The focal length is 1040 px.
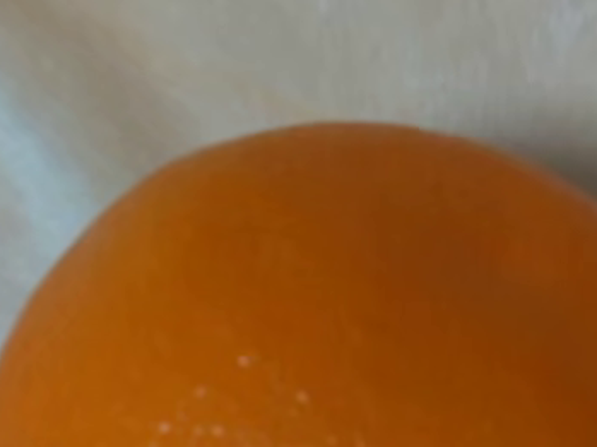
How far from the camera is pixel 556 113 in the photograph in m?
0.163

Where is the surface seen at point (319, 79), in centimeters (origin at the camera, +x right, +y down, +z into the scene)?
(0.3, -2.3, 16.4)

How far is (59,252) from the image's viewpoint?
18.3 cm

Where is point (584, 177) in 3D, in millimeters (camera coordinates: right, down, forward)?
(46, -7, 167)

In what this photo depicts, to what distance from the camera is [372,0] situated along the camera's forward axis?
157mm

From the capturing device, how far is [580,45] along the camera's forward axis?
0.516 feet

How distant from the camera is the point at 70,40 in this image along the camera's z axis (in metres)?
0.165

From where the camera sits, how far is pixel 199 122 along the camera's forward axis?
0.169 meters

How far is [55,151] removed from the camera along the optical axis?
173 mm

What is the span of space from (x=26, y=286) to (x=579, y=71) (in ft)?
0.332

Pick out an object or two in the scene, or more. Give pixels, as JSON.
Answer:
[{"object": "orange", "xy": [353, 399]}]

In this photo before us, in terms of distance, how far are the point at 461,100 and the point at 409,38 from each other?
1.3 centimetres

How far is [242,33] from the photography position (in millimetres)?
161

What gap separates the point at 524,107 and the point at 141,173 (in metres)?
0.063
